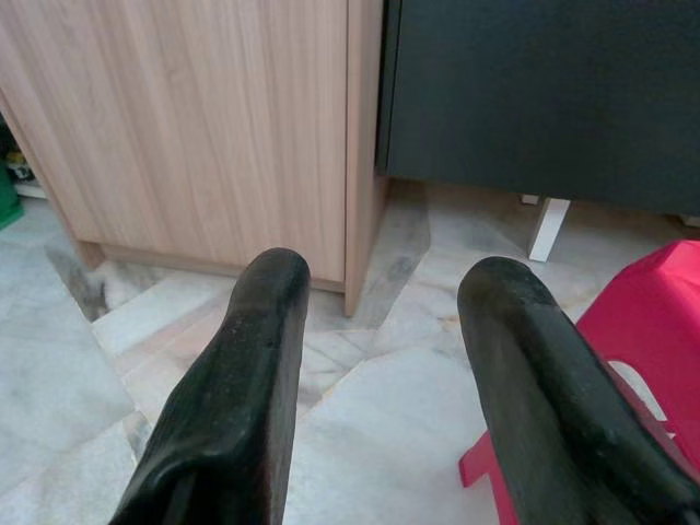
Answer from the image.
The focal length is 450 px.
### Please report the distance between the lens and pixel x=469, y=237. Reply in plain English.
From the lens, pixel x=469, y=237 is about 106.6 centimetres away.

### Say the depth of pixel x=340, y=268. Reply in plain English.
From the lens, pixel x=340, y=268 is about 78.2 centimetres away.

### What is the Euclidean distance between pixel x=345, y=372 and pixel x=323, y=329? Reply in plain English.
The vector from pixel x=345, y=372 to pixel x=323, y=329 has a length of 10.4 centimetres.

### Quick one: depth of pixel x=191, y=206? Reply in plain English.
In this image, the depth of pixel x=191, y=206 is roughly 75.9 centimetres.

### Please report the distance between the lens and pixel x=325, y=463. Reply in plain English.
The camera is separated from pixel x=325, y=463 by 64.1 centimetres.

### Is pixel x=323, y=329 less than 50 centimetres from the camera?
no

